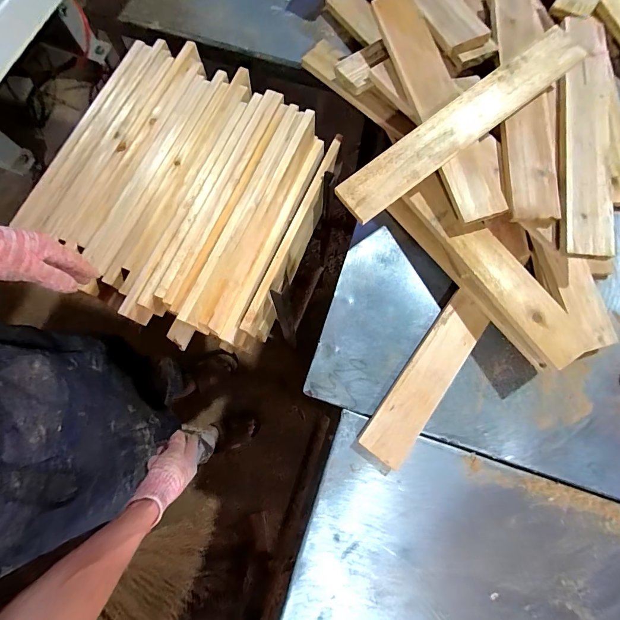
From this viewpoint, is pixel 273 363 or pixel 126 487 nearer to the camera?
pixel 126 487

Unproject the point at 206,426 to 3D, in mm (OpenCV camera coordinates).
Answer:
(-360, 405, 1173)

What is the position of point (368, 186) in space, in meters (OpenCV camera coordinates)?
(0.101, -0.213, 0.580)

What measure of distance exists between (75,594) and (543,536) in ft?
2.235

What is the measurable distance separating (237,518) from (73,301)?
0.986 metres

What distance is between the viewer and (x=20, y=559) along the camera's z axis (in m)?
0.414

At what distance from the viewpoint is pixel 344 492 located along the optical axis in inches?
22.65

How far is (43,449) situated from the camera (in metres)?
0.417

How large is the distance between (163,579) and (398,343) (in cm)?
108.6

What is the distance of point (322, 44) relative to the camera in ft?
2.446

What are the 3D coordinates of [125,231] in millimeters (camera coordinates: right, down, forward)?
(-341, -144, 620)

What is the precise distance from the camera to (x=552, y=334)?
21.79 inches

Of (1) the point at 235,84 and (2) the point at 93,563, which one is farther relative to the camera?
(1) the point at 235,84

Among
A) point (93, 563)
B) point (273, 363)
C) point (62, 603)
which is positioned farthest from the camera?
point (273, 363)

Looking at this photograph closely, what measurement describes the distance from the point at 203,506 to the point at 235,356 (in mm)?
526

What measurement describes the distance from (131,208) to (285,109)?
1.196 feet

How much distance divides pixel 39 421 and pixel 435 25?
36.89 inches

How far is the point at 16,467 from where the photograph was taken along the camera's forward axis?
38.0cm

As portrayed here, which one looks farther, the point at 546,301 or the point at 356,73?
the point at 356,73

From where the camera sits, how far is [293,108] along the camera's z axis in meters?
0.686

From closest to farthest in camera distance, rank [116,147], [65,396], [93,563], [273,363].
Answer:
[93,563] < [65,396] < [116,147] < [273,363]

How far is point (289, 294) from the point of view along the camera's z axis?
1.415 meters

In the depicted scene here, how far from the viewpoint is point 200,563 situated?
3.554 feet
